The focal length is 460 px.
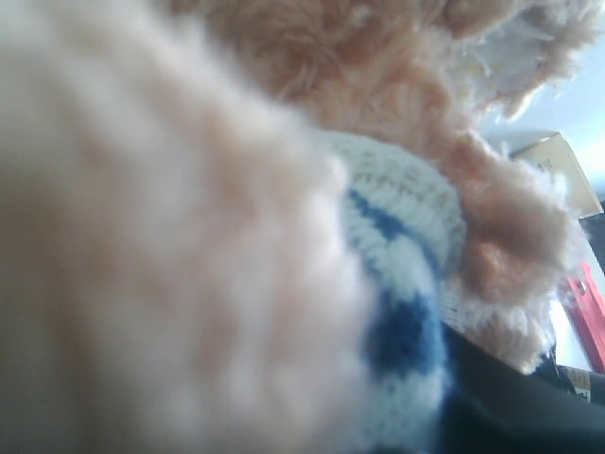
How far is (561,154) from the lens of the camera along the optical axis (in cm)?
129.9

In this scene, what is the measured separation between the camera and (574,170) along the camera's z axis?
1279 mm

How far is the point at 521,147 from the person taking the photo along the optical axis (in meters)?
1.331

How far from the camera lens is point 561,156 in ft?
4.260
